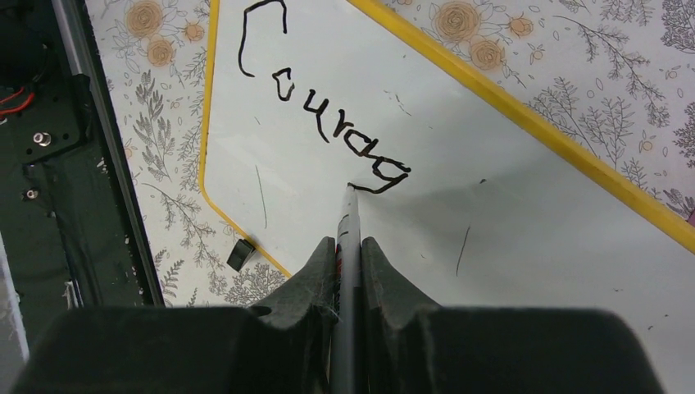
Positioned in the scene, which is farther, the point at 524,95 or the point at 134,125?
the point at 134,125

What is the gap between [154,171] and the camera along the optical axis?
1.101 ft

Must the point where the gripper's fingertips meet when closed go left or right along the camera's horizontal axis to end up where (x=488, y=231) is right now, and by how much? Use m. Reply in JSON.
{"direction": "right", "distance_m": 0.063}

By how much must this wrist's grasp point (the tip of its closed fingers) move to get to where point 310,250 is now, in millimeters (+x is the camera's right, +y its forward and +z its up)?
(-28, 104, -17)

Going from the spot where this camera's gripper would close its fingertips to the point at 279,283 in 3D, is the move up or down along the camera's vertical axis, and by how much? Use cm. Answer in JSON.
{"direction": "down", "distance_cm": 5.5}

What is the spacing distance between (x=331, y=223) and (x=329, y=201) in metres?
0.017

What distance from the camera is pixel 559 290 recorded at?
155mm

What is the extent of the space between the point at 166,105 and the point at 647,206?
368 millimetres

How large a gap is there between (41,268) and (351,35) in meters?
0.375

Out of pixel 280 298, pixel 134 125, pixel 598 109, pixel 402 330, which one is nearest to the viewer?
pixel 402 330

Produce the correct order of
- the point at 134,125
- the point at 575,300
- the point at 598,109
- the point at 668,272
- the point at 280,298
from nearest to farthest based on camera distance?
the point at 280,298 → the point at 668,272 → the point at 575,300 → the point at 598,109 → the point at 134,125

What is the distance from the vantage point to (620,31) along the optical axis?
30.2 centimetres

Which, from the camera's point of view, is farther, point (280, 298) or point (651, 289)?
point (651, 289)

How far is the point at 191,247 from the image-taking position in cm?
32.5

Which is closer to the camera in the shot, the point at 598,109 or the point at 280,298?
the point at 280,298

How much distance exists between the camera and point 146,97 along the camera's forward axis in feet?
1.126

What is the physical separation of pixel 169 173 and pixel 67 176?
106mm

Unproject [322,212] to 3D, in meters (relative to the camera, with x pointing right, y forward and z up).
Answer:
(-0.017, 0.221, -0.007)

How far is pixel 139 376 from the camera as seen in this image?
0.030 metres

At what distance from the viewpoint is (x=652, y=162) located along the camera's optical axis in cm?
29.0

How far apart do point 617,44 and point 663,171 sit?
0.373 ft

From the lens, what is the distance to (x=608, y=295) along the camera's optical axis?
0.143 metres

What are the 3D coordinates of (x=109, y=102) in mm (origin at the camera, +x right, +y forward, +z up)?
(-240, 348, 98)

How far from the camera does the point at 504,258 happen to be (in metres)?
0.163

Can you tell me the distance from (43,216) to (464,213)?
0.392 metres

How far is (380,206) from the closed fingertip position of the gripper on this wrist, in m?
0.047

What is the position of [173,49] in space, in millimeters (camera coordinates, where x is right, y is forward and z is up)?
(-174, 345, 148)
